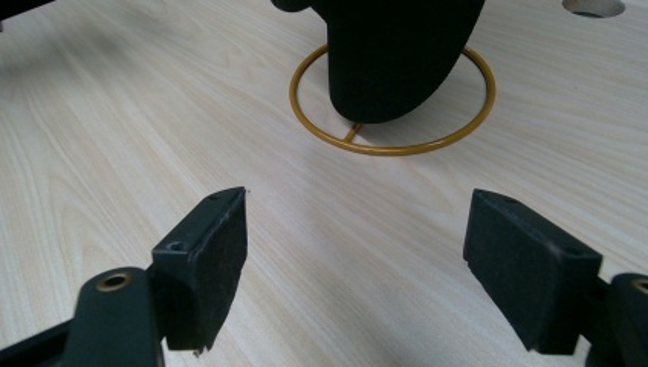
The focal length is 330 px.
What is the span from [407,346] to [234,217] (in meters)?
0.11

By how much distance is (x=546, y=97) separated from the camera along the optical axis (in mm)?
238

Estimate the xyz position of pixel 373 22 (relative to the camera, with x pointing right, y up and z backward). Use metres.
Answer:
(0.024, 0.078, -0.160)

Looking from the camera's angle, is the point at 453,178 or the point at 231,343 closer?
the point at 231,343

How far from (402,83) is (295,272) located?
0.380ft

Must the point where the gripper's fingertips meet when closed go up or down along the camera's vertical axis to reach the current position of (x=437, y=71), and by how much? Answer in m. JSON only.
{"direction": "up", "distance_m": 0.062}

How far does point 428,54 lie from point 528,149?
0.10 metres

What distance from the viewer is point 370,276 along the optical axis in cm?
17.3

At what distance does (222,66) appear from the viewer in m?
0.31

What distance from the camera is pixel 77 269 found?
0.20 metres

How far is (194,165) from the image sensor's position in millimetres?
236

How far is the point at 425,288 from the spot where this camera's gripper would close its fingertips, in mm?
82

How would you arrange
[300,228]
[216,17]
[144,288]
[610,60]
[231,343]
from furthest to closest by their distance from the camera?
[216,17] > [610,60] > [300,228] > [231,343] > [144,288]

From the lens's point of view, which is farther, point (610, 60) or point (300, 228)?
point (610, 60)

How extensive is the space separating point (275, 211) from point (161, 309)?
0.453 feet

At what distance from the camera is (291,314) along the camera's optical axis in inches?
6.52

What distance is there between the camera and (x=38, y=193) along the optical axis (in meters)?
0.24

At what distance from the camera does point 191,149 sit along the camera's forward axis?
0.812 feet

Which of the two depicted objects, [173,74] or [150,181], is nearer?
[150,181]

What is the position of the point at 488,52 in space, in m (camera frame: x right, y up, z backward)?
(0.138, 0.109, -0.277)

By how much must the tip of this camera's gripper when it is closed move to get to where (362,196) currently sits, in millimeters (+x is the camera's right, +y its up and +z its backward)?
(15, -2, -91)

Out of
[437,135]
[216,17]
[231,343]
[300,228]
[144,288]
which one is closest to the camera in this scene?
[144,288]

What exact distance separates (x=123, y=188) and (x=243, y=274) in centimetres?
11.8

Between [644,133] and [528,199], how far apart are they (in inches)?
3.76

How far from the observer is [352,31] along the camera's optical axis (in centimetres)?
17.5

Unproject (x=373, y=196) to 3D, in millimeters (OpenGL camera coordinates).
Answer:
(31, -8, -203)

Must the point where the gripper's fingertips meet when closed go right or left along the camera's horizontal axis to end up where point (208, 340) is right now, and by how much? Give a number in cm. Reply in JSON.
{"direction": "left", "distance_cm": 3.3}
